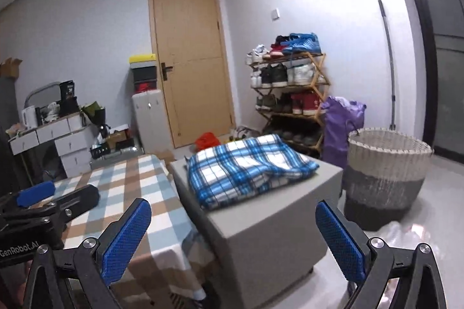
Query: I need the length of the plaid cloth seen at x=227, y=174.
Result: About 235 mm
